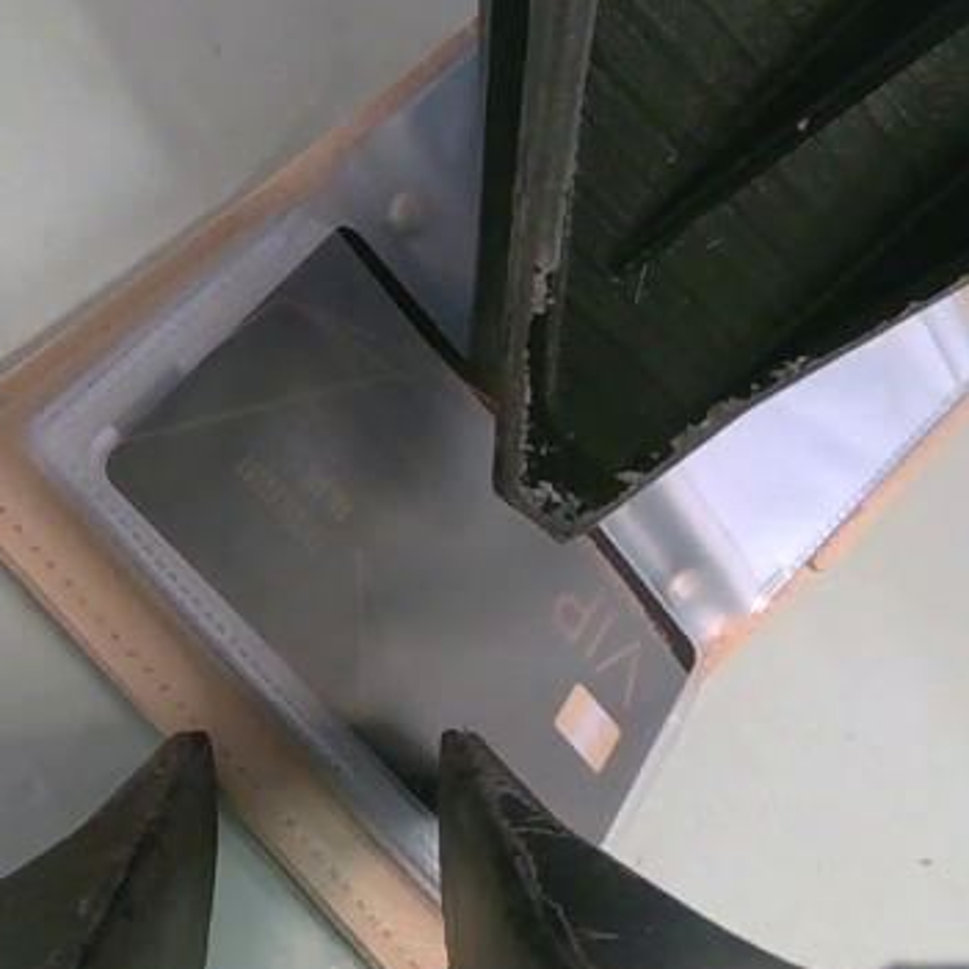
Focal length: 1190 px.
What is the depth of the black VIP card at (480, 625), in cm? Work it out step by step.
Actual size ≈ 8.4 cm
Edges: (217, 350), (631, 783)
Size in the image = √((631 − 217)² + (783 − 350)²) = 599 px
Depth = focal length × actual size ÷ size in the image = 1190 × 8.4 ÷ 599 = 16.7 cm
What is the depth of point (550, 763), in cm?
16.5
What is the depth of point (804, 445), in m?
0.21
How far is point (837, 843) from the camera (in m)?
0.21
